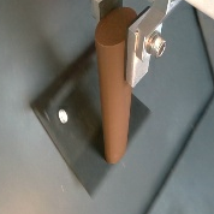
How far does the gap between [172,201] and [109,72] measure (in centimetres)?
26.1

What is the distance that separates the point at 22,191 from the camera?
22.1 centimetres

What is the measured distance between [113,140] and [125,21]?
0.10 m

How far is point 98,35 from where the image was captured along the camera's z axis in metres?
0.13

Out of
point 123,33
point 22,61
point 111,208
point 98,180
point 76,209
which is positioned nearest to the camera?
point 123,33

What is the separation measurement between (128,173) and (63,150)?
116 mm

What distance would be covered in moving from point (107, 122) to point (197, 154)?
253 millimetres

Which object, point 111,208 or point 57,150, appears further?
point 111,208

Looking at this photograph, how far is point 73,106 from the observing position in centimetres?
23.9

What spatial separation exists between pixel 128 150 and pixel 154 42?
207 mm

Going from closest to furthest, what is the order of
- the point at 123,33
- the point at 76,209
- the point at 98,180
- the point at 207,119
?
the point at 123,33 → the point at 98,180 → the point at 76,209 → the point at 207,119

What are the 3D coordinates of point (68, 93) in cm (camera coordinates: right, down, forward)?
(-4.8, -1.3, 23.5)

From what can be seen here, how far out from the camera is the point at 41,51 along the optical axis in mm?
221

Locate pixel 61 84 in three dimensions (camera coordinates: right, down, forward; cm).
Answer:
(-5.6, -2.1, 23.3)

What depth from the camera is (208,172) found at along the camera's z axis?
1.127ft

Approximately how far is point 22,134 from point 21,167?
0.095ft

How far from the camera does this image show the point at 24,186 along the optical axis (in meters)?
0.22

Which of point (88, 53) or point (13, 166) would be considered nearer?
point (13, 166)

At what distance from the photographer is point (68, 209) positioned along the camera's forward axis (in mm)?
253

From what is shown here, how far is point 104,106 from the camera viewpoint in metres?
0.17

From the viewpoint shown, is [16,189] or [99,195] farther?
[99,195]

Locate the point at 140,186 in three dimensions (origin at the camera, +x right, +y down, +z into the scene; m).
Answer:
(0.056, 0.100, 0.317)

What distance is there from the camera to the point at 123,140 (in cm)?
20.9
